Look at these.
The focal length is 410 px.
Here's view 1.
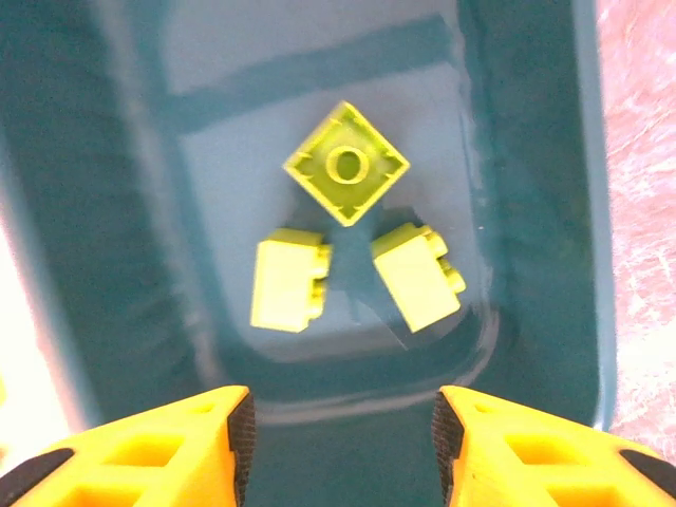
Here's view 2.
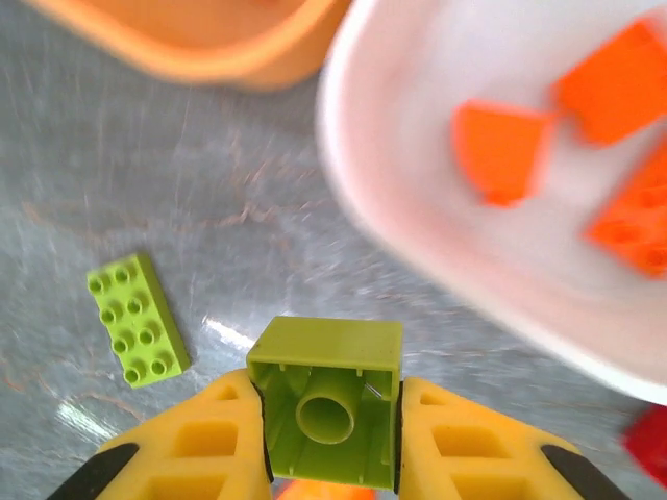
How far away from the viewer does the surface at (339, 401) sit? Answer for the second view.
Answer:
8.3 centimetres
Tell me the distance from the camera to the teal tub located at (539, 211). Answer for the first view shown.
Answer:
13.6 centimetres
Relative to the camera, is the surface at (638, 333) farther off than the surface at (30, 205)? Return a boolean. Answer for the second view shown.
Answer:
false
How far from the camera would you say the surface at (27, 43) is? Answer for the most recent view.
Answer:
20.5 centimetres
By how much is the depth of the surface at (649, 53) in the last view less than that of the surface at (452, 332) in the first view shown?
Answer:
5.0 centimetres
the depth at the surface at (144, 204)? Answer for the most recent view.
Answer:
20.5 centimetres
